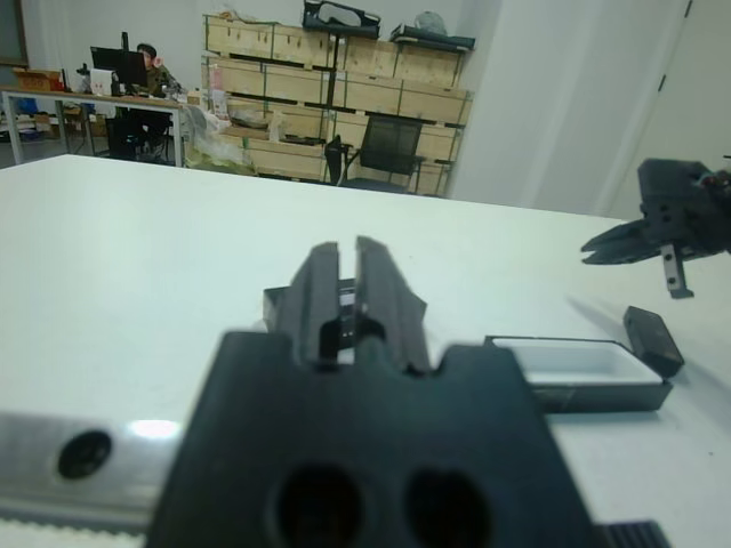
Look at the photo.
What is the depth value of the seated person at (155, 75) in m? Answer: 2.65m
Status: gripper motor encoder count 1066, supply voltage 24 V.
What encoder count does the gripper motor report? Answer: 1066
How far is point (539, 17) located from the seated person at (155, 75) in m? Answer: 2.82m
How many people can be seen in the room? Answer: There is one person in the room.
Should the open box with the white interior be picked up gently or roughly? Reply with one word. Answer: Gently
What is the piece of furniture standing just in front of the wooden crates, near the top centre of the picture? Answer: A black office chair
